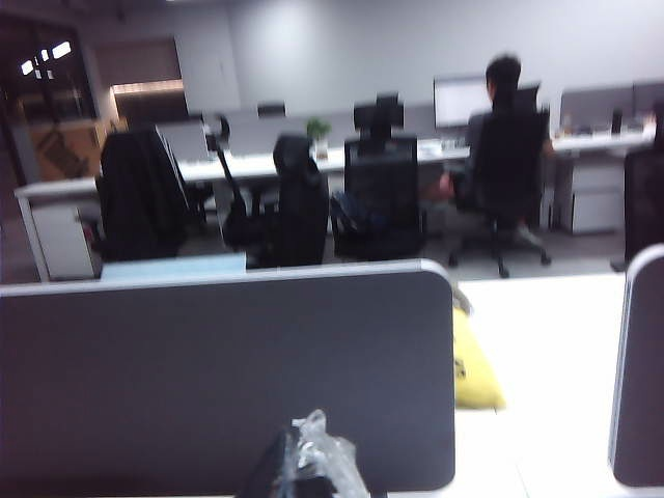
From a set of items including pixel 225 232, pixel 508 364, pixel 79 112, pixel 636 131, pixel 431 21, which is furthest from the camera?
pixel 79 112

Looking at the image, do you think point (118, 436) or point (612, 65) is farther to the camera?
point (612, 65)

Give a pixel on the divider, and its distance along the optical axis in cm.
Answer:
(229,374), 60.2 cm

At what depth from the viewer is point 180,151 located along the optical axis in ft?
12.492

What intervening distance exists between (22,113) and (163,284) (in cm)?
595.8

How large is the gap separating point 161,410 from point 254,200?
9.684 ft

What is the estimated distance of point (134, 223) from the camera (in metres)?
3.009

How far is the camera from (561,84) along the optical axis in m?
4.645

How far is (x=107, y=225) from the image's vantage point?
299.7 cm

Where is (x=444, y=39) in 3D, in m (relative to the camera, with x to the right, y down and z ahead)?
(1.090, -2.123, 4.847)

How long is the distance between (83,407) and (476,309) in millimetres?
870

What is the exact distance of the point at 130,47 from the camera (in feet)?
18.489

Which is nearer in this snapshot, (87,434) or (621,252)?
(87,434)

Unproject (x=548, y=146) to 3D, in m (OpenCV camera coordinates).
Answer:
(1.515, -0.726, 3.413)

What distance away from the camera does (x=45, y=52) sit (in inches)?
213.06

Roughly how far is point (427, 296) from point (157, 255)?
288.0 centimetres

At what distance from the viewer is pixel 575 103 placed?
161.71 inches

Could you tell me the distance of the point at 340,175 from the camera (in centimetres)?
361.7
